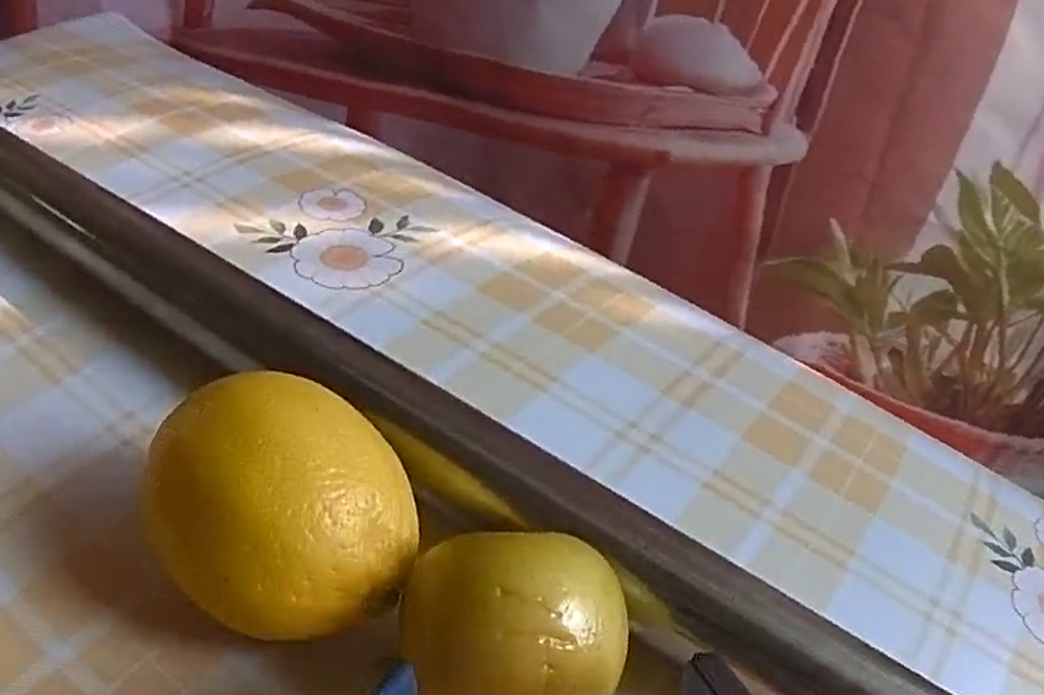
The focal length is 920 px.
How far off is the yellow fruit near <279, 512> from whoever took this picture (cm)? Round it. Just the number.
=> 17
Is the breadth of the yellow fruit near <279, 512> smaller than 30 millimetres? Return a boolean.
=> false
